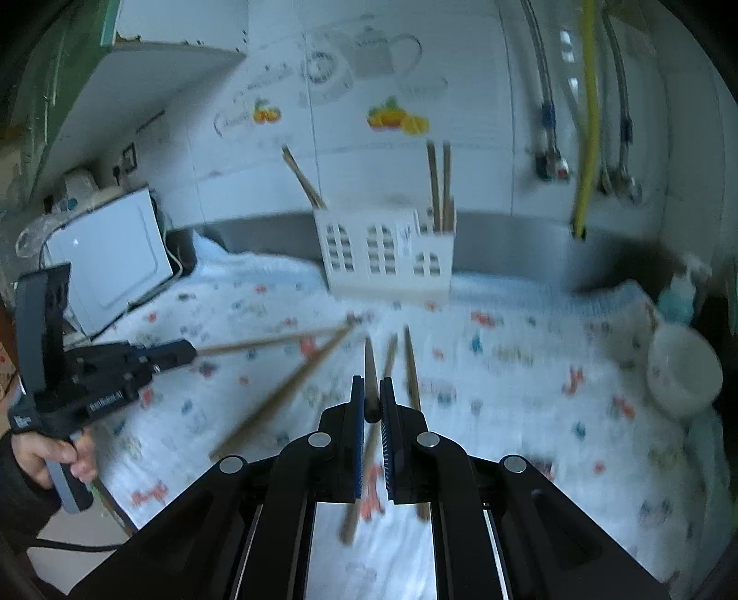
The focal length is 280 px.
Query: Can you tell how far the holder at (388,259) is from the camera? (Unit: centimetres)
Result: Around 38.1cm.
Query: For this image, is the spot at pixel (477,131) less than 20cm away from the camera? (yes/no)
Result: No
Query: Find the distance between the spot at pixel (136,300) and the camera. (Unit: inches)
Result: It's about 19.9in away.
